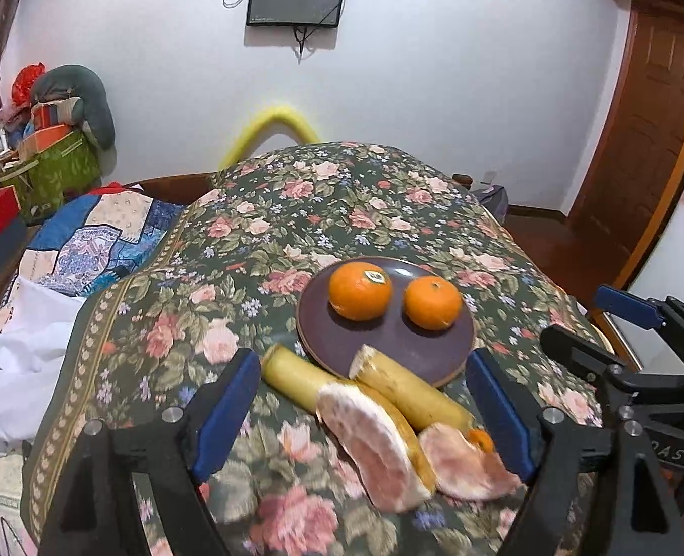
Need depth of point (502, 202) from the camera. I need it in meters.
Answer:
Close to 1.485 m.
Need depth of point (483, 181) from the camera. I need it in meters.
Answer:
Close to 1.718 m.
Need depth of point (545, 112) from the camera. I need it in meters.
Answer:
Close to 1.402 m.
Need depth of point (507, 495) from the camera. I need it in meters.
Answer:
Close to 0.179 m.
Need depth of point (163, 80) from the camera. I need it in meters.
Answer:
Close to 1.032 m.
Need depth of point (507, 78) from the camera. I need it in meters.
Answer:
Close to 1.251 m.
